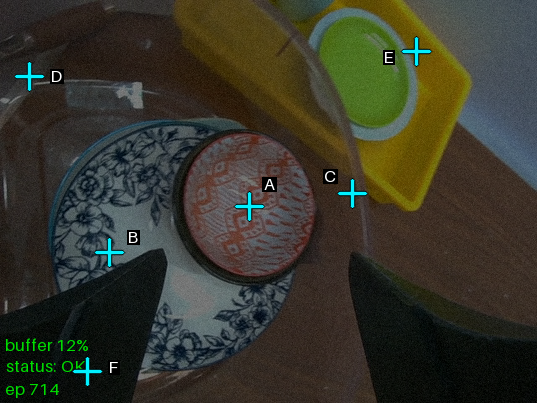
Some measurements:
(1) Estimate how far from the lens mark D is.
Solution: Roughly 12.6 inches
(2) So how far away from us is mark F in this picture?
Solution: Roughly 3.3 inches
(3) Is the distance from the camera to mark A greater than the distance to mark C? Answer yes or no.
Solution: Yes
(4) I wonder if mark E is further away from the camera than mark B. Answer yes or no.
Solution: Yes
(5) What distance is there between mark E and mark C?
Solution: Roughly 13.2 inches
